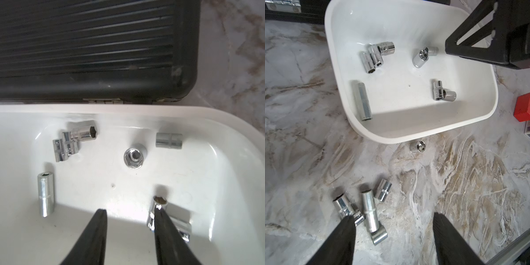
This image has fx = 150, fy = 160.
left/right + up/down from the tool axis to the black ribbed case at (x=59, y=45)
Reply in plain English.
Answer: Depth aside, aligning with the black ribbed case at (x=59, y=45) needs a move of 0.052 m left and 0.092 m up.
Forward gap along the gripper's axis between gripper tips and the black ribbed case at (x=59, y=45)? Reply in plain English.
Answer: Ignoring sideways offset, the black ribbed case at (x=59, y=45) is ahead of the fingertips along the tool axis by 0.058 m.
